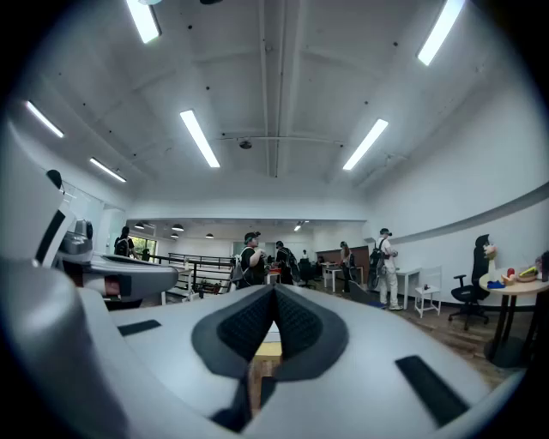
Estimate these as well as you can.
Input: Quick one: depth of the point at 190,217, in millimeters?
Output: 3195 millimeters.
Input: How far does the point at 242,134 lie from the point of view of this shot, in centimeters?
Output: 239.2 centimeters.
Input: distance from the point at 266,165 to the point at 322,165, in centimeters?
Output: 152.9 centimeters.
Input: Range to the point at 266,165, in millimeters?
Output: 3371 millimeters.
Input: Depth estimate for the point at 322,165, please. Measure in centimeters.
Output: 317.6 centimeters.
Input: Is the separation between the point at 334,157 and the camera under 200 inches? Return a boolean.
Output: True
